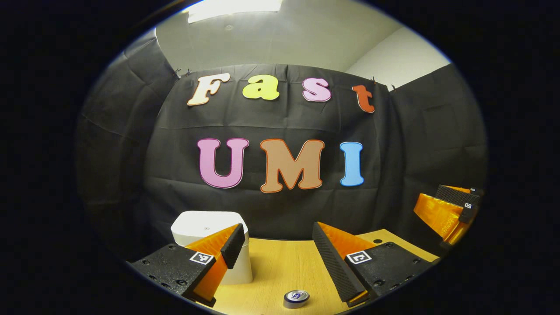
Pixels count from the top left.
Seen from the camera, the point at (356, 95) lies at a depth of 69.0 cm.
The range from the camera to the point at (241, 158) is 67.9 cm.
From the lens, the point at (314, 60) is about 151.5 cm away.
